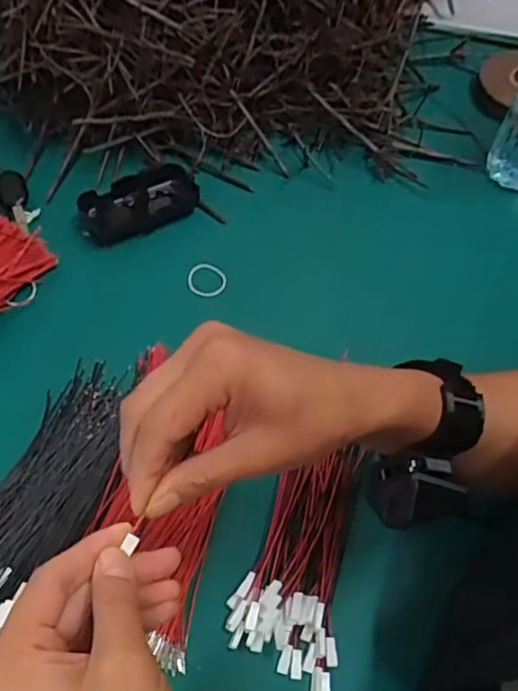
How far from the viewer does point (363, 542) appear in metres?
0.413

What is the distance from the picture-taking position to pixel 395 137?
2.313 feet

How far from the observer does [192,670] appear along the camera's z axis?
36.6cm

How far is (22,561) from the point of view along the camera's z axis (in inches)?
15.37

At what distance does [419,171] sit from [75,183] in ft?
1.163

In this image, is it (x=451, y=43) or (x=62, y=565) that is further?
(x=451, y=43)

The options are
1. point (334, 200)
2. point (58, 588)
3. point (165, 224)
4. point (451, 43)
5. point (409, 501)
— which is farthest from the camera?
point (451, 43)

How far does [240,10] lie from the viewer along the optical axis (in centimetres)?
67.8

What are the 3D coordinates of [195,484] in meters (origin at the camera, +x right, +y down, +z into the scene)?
(-0.030, 0.066, 0.271)

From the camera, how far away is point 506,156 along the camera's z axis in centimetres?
70.7

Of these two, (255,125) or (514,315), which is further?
(514,315)

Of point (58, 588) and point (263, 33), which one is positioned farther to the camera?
point (263, 33)

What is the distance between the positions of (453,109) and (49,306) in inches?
20.02

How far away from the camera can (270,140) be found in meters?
0.694

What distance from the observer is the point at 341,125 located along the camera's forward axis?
2.255 ft

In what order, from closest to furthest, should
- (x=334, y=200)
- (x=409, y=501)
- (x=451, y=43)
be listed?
(x=409, y=501), (x=334, y=200), (x=451, y=43)

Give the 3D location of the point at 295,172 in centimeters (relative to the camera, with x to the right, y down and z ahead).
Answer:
(3.7, -16.8, 68.1)

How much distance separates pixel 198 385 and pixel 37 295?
0.356 meters

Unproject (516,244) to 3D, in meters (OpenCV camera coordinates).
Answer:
(0.293, -0.105, 0.734)

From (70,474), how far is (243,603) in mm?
160

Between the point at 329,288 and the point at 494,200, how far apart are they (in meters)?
0.193

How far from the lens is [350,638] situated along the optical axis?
1.242ft

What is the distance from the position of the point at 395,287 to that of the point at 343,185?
148 mm
